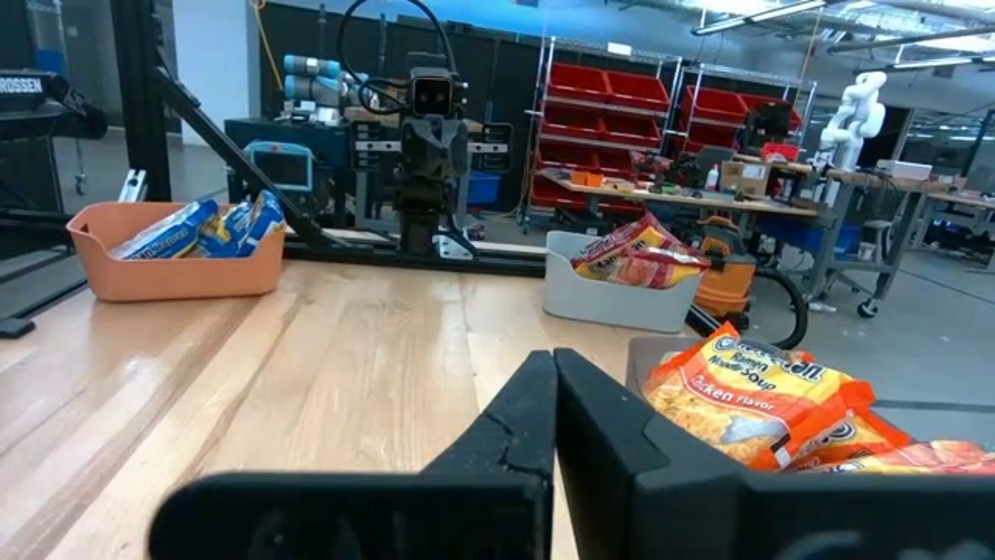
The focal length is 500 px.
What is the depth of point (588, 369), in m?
0.092
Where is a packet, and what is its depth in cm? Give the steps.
Position in the image: (757, 403)
Opposite edges: (666, 363), (828, 433)
Span in the image = √((828 - 666)² + (433 - 363)²) = 176 px
Real span ≈ 11.5 cm
Depth = focal length · real span / span in the image = 500 · 11.5 / 176 = 32.7 cm
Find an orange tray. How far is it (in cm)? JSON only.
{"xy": [157, 279], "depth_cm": 51.5}
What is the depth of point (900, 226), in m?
3.372
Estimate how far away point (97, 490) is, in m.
0.295
